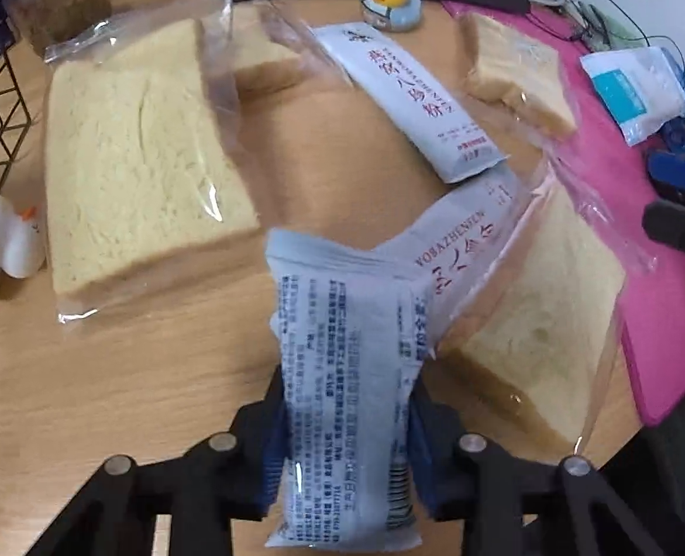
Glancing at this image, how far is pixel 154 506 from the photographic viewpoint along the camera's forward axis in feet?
0.209

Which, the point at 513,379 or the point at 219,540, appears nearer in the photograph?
the point at 219,540

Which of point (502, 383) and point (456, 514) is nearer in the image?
point (456, 514)

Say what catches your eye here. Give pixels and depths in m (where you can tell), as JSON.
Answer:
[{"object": "white duck toy", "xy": [2, 244]}, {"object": "large bagged bread slice", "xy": [131, 168], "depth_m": 0.113}, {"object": "white printed snack packet", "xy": [341, 344], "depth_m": 0.102}]

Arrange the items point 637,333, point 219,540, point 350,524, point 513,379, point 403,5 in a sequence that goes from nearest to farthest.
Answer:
point 219,540 → point 350,524 → point 513,379 → point 637,333 → point 403,5

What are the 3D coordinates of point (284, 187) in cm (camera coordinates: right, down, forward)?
(-2.6, -4.0, 15.4)

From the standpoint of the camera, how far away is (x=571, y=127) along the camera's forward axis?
18.7 centimetres

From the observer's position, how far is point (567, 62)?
262 mm

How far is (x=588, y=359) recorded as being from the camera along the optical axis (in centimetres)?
13.1

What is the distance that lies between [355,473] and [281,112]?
16.4 centimetres

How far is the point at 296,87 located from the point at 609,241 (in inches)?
8.48

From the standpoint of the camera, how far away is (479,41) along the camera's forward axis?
7.58 inches

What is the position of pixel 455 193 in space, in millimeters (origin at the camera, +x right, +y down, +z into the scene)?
(54, -40, 162)

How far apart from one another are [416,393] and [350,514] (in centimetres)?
4.4

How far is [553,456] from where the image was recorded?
0.135 metres

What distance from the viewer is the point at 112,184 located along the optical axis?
110mm

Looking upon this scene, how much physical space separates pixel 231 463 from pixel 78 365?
3.56 inches

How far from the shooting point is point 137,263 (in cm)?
11.2
